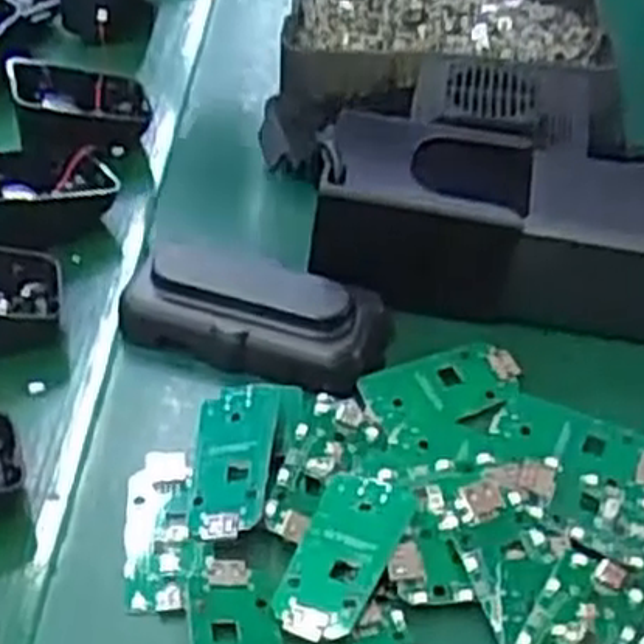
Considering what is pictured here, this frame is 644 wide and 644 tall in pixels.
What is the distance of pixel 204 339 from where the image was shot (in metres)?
0.430

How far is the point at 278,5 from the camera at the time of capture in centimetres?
65.3

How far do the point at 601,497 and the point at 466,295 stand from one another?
0.108 meters

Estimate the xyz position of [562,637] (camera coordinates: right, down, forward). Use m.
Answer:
(0.077, 0.101, 0.339)

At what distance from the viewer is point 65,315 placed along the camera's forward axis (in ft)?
1.561

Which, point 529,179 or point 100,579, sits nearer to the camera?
point 100,579

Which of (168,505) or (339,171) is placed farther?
(339,171)

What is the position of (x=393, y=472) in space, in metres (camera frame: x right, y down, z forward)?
(0.026, 0.055, 0.387)

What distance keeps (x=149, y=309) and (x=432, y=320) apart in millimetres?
120

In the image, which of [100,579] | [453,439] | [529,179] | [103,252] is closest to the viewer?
[100,579]

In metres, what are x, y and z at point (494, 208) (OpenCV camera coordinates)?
(0.066, -0.043, 0.430)

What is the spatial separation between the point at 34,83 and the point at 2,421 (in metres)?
0.219

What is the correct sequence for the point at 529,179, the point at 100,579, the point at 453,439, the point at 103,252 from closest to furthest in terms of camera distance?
the point at 100,579 → the point at 453,439 → the point at 529,179 → the point at 103,252

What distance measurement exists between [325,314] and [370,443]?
0.183ft

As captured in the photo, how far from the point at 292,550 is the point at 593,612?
0.101 meters

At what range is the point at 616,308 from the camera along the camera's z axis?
1.474 ft

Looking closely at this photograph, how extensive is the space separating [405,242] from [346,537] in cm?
13.4

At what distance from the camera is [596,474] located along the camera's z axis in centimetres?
39.8

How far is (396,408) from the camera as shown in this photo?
416mm

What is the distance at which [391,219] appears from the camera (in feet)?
1.429

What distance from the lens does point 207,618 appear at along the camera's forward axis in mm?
341

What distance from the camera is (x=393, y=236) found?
0.443 m

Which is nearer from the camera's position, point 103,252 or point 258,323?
point 258,323
